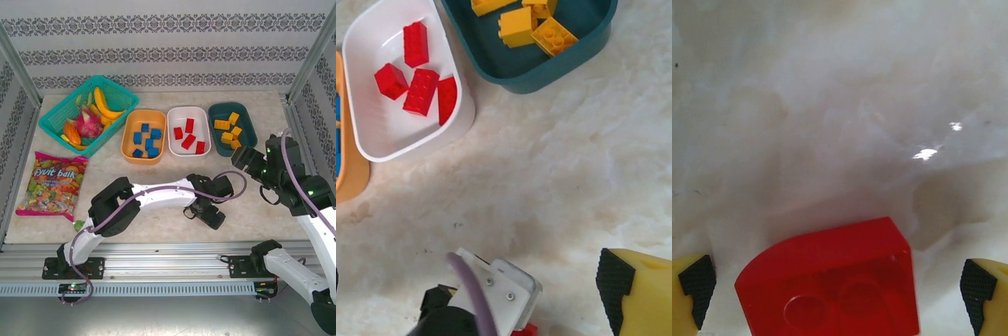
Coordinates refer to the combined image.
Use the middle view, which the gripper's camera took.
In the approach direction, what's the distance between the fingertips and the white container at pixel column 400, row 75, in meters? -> 0.41m.
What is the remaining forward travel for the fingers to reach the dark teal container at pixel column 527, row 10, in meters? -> 0.35m.
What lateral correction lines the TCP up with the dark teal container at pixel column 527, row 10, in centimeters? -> Right 8cm.
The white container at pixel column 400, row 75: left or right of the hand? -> Left.
